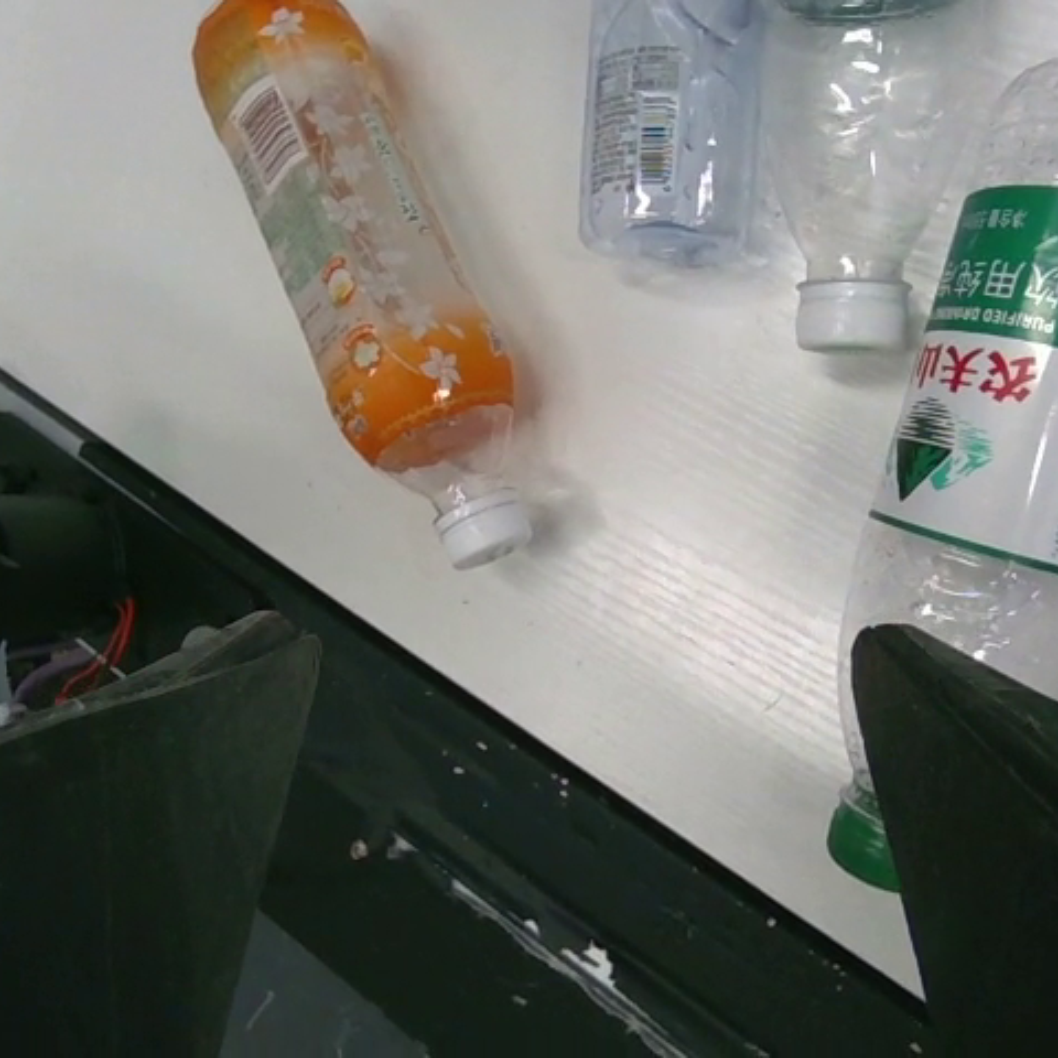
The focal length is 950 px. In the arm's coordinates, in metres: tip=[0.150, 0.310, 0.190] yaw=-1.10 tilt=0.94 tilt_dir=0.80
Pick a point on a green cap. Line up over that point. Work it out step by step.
Green cap: at (858, 836)
Spot straight below the gripper: (809, 580)
Error right in the image ≈ 0.023 m
Error up in the image ≈ -0.070 m
Image right, in the arm's axes = (cos(yaw), sin(yaw)) = (cos(-1.10), sin(-1.10)) = (0.454, -0.891)
Image up, in the arm's axes = (-sin(yaw), cos(yaw)) = (0.891, 0.454)
Move = error right × image right + error up × image up = 0.023 × (0.454, -0.891) + (-0.070) × (0.891, 0.454) = (-0.052, -0.052) m
New position = tip + move = (0.150, 0.310) + (-0.052, -0.052) = (0.098, 0.258) m
Distance to move = √((-0.052)² + (-0.052)²) = 0.074 m
Lined up already (within 0.02 m)? 0.074 ≥ 0.02, so no
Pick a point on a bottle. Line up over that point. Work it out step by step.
Bottle: at (411, 353)
Spot straight below the gripper: (809, 580)
Error right in the image ≈ -0.116 m
Error up in the image ≈ 0.072 m
Image right, in the arm's axes = (cos(yaw), sin(yaw)) = (cos(-1.10), sin(-1.10)) = (0.454, -0.891)
Image up, in the arm's axes = (-sin(yaw), cos(yaw)) = (0.891, 0.454)
Move = error right × image right + error up × image up = -0.116 × (0.454, -0.891) + 0.072 × (0.891, 0.454) = (0.011, 0.136) m
New position = tip + move = (0.150, 0.310) + (0.011, 0.136) = (0.161, 0.446) m
Distance to move = √(0.011² + 0.136²) = 0.136 m
Lined up already (within 0.02 m)? 0.136 ≥ 0.02, so no
